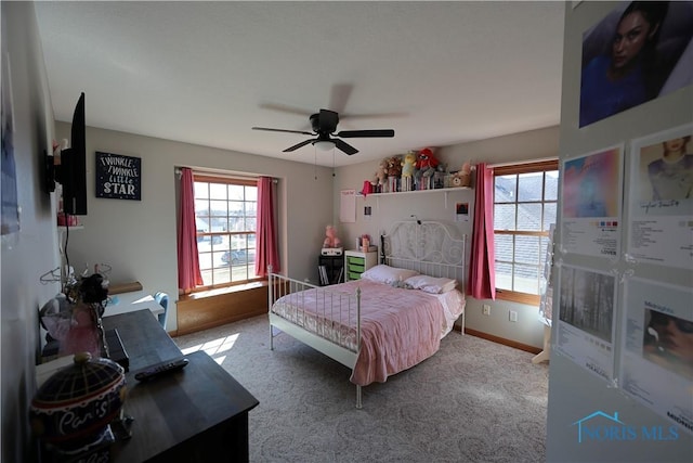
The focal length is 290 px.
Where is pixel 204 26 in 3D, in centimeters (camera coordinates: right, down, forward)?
(-70, -101, 141)

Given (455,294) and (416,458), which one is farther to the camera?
(455,294)

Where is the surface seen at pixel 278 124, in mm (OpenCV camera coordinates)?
(-661, -1046, 2789)

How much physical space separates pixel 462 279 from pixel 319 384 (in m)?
2.14

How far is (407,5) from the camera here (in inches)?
50.1

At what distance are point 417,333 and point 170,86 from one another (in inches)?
112

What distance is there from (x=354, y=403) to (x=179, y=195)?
3.23m

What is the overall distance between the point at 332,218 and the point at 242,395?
426 centimetres

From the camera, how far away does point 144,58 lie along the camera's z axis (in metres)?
1.69

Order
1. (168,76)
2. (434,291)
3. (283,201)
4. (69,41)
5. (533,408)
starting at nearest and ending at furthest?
1. (69,41)
2. (168,76)
3. (533,408)
4. (434,291)
5. (283,201)

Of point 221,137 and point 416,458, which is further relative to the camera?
point 221,137

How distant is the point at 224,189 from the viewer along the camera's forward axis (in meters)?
4.24

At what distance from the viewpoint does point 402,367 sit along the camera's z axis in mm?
2494

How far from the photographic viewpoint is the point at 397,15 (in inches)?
52.6

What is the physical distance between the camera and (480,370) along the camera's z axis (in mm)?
2803

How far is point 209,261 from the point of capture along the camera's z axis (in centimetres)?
412

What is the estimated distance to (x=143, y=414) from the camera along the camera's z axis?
0.98 metres

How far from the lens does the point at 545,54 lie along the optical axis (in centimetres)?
163

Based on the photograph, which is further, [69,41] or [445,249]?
[445,249]

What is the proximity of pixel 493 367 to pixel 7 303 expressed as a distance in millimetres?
3377

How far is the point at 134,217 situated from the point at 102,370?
10.2ft

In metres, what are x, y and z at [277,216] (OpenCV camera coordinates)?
(-1.14, -0.25, 4.75)

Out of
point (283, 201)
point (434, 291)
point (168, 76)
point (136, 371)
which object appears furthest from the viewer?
point (283, 201)
